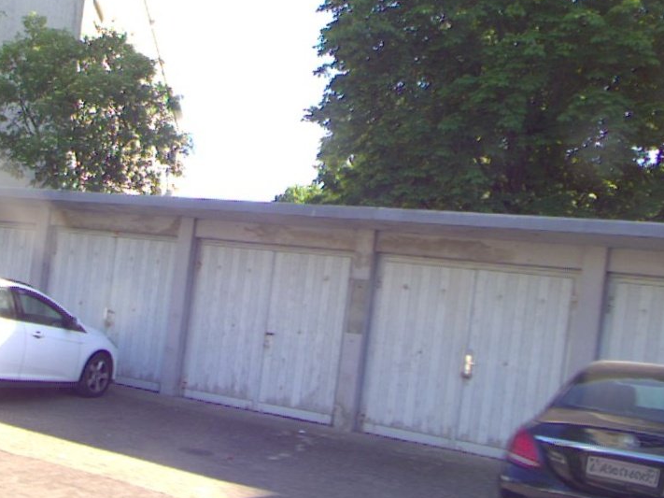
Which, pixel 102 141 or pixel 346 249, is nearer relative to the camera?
pixel 346 249

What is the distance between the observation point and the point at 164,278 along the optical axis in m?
13.6

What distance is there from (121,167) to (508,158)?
395 inches

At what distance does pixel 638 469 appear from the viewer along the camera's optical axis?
5.80m

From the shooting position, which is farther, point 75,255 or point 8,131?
point 8,131

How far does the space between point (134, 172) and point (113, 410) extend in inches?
542

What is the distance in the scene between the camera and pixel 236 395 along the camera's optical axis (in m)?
12.9

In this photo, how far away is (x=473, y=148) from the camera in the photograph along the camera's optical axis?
24016mm

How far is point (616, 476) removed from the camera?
5850 mm

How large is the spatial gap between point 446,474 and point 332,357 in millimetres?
2785

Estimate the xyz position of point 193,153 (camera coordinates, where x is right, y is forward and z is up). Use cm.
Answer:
(-360, 2362, 235)

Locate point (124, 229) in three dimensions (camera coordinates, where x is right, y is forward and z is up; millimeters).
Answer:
(-3195, 13934, 298)

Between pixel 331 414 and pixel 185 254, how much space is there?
3147mm

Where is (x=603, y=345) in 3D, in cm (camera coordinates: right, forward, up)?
(307, 1094, -108)

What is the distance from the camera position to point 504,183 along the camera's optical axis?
23.1 meters

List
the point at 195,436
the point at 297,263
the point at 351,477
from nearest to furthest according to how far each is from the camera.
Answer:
the point at 351,477, the point at 195,436, the point at 297,263

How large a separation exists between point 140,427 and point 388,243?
390 cm

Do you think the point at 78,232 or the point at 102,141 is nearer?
the point at 78,232

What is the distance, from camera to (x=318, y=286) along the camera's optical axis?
12558 mm

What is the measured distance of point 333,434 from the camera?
11682mm

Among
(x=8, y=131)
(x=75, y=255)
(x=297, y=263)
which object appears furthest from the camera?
(x=8, y=131)

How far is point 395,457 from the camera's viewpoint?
10.7 meters

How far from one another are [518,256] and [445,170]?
9.36 m
